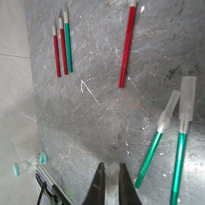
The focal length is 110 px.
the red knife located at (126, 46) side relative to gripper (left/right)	right
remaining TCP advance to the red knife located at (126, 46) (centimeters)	10.5
